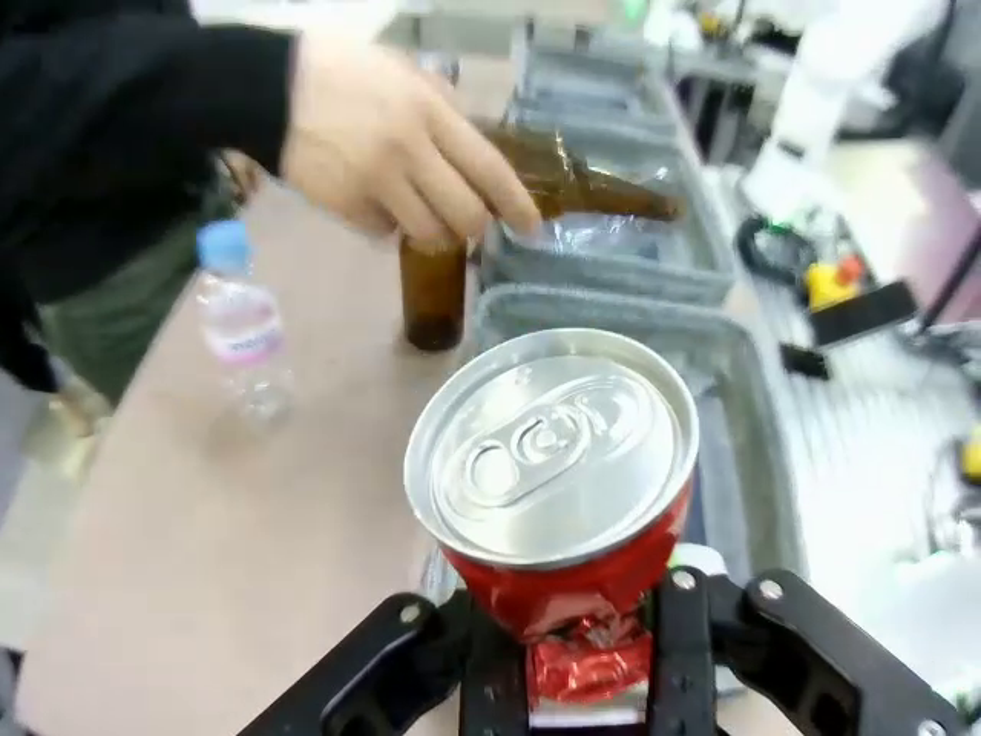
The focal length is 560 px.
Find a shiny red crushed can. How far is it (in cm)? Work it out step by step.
Pixel: (549, 456)
Endpoints: (449, 559), (686, 389)
Span in pixels = sqrt((686 - 449)^2 + (559 - 389)^2) = 292 px
Real span ≈ 4.9 cm
Depth = focal length * real span / span in pixels = 560 * 4.9 / 292 = 9.4 cm
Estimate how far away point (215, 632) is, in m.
0.32
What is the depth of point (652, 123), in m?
0.66
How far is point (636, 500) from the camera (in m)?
0.08
